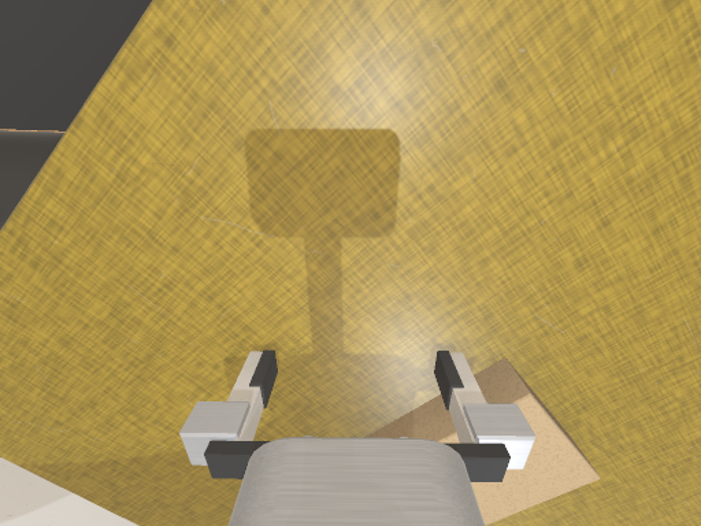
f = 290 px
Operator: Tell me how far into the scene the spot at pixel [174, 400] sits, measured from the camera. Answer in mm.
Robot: The camera sees the spot at pixel [174, 400] at a depth of 184 mm.
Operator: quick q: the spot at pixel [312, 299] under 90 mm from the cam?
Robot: no
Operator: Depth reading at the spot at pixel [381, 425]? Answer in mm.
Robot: The spot at pixel [381, 425] sits 191 mm from the camera.
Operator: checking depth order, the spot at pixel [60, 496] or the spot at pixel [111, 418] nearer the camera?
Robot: Comparing the spot at pixel [60, 496] and the spot at pixel [111, 418], the smaller distance from the camera belongs to the spot at pixel [111, 418].
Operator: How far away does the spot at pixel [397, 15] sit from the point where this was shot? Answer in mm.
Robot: From where the picture was taken, the spot at pixel [397, 15] is about 106 mm away.
